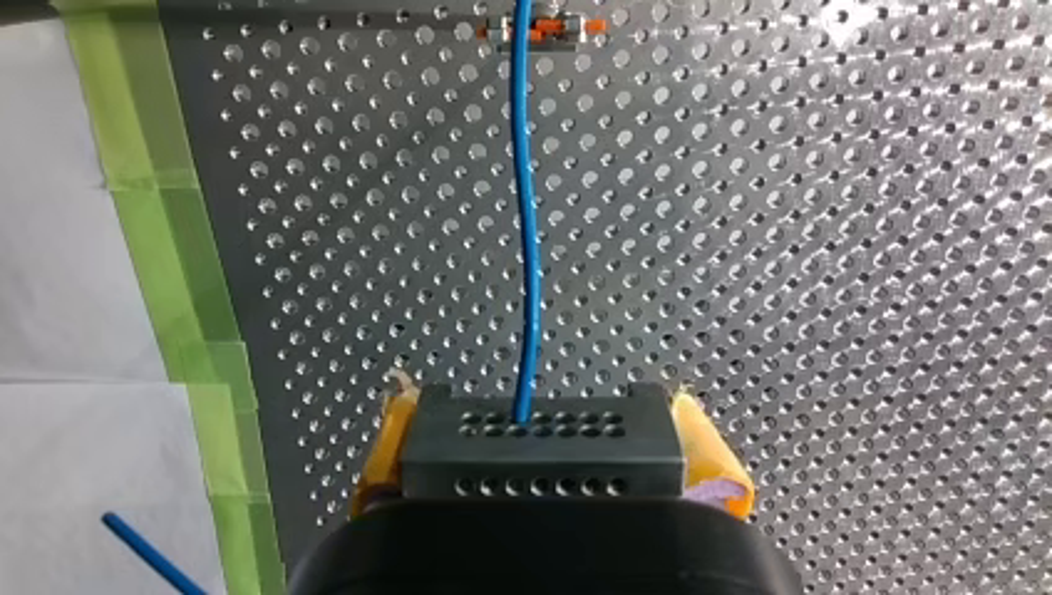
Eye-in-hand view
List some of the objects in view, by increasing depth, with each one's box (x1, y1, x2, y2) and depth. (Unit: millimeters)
green tape: [57, 0, 285, 595]; 387 mm
white paper sheet: [0, 20, 166, 382]; 439 mm
white paper sheet: [0, 384, 226, 595]; 483 mm

